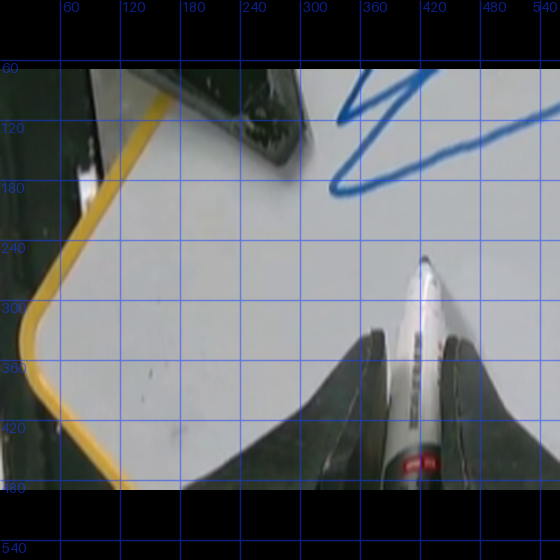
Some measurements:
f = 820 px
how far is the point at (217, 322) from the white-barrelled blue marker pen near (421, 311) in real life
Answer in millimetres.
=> 99 millimetres
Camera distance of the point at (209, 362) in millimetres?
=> 257 millimetres
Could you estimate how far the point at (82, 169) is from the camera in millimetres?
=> 473 millimetres
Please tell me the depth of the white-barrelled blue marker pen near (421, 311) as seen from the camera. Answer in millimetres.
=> 167 millimetres
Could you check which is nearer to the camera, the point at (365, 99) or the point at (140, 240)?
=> the point at (365, 99)
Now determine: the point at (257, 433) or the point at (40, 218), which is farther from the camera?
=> the point at (40, 218)
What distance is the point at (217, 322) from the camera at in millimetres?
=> 255 millimetres
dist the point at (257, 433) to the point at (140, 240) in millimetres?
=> 69 millimetres
